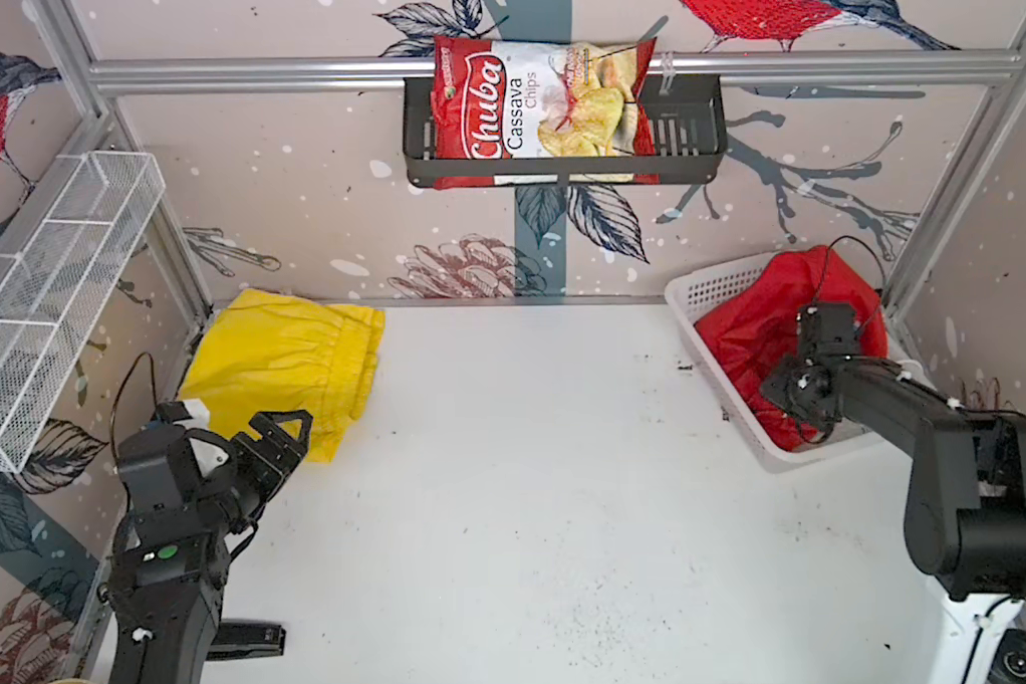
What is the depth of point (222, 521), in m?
0.685
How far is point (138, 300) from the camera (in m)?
1.118
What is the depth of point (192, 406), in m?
0.774
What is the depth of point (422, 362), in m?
1.163
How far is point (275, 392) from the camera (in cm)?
108.7
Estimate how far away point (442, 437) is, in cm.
107.6
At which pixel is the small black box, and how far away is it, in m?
(266, 639), 0.841 m
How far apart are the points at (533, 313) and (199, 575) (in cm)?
80.3
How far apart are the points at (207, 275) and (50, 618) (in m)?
0.590
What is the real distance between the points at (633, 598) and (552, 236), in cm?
59.7
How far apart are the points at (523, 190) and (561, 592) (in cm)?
60.7
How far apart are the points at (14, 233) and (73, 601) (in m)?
0.462
